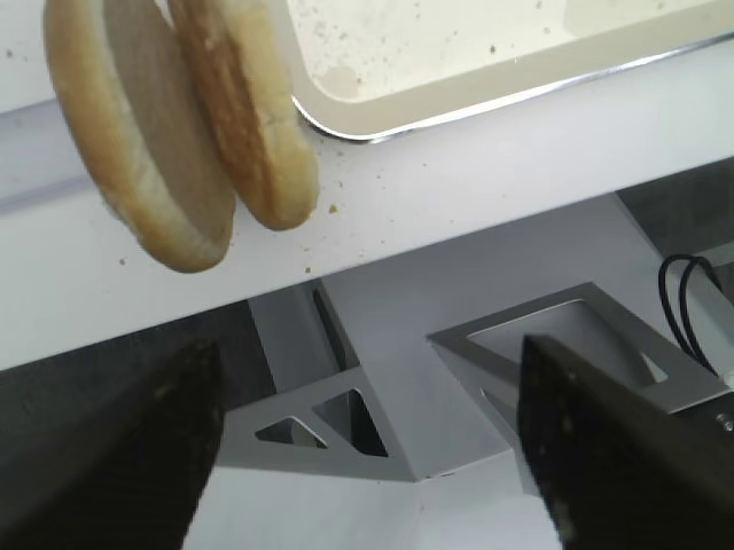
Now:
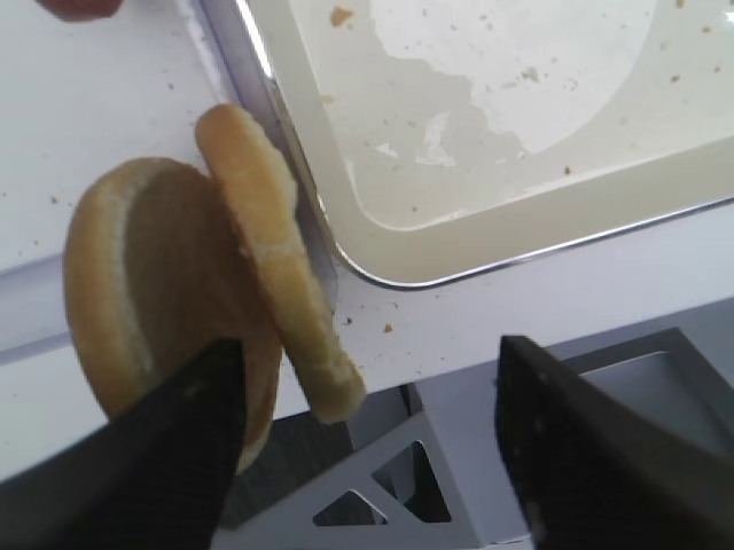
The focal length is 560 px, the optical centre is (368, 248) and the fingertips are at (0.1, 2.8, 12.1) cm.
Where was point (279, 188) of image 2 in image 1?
out of view
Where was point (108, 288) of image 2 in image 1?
[93, 47]
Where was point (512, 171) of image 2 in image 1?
[445, 46]
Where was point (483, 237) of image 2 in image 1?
[421, 104]
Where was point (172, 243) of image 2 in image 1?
[138, 46]
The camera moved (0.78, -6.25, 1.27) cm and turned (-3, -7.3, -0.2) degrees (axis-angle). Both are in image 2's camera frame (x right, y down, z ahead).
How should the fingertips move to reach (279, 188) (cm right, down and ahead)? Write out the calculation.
In image 1: out of view, so can't triangulate
Depth by eye ≈ 11.8 cm
Right of the camera = (x - centre x) · depth / focal length = (279 - 368) · 11.8 / 560 = -1.9 cm
Down from the camera = (y - centre y) · depth / focal length = (188 - 248) · 11.8 / 560 = -1.3 cm
From the fingertips = (right, down, depth) - fingertips = (-1.9, -1.3, 11.8) - (0.1, 2.8, 12.1) = (-2.0, -4.1, -0.3) cm
Would closing now pinch that exact spot? no
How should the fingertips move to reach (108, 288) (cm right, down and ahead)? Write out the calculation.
In image 1: (93, 47)
Lens distortion: small
Without the rotation = (93, 47) rotated by (3, 7.3, 0.2) degrees = (173, 24)
Parallax in y = 24 - 288 = -264 px
Pixels from centre = 24 - 248 = -224 px
Depth = (focal length · move down - pixels from centre · move ahead) / parallax = (560 · (-6.25) - (-224) · 1.27) / (-264) = (-3500 - (-284.48)) / (-264) = -3215.52 / (-264) = 12.2 cm
Right of the camera = (x - centre x) · depth / focal length = (108 - 368) · 12.2 / 560 = -5.7 cm
Down from the camera = (y - centre y) · depth / focal length = (288 - 248) · 12.2 / 560 = 0.9 cm
From the fingertips = (right, down, depth) - fingertips = (-5.7, 0.9, 12.2) - (0.1, 2.8, 12.1) = (-5.8, -1.9, 0.1) cm
Would closing now pinch that exact spot? no
